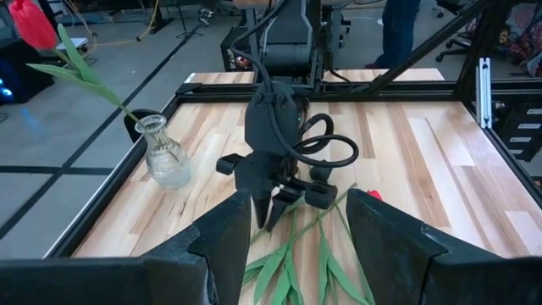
<question>If you extend the line from the broad green leaf at (87, 73) through the long leaf at (283, 284) beyond the long leaf at (283, 284), does it keep heading left or right horizontally?</question>
<answer>right</answer>
<question>Seen from the wrist camera, if the flower at (32, 24) were carried over to a box held by the gripper, which way would the flower at (32, 24) move, right or left?</question>
<answer>right</answer>
<question>From which side should air be blown at the broad green leaf at (87, 73) to move it toward the photo's middle, right or left?</question>
<answer>left</answer>
<question>Making a two-panel strip of the long leaf at (283, 284) and the flower at (32, 24) arranged as they are in the photo, which panel goes on the left, the long leaf at (283, 284) or the flower at (32, 24)?</question>
<answer>the flower</answer>
